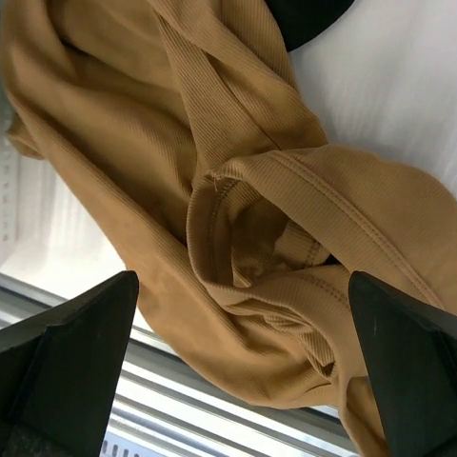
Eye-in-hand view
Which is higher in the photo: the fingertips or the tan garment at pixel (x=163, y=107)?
the tan garment at pixel (x=163, y=107)
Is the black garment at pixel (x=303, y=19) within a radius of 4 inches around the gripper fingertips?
nope
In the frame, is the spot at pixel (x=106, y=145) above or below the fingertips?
above
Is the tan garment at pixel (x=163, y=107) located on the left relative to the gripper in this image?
yep
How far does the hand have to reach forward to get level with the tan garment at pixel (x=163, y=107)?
4.7 inches
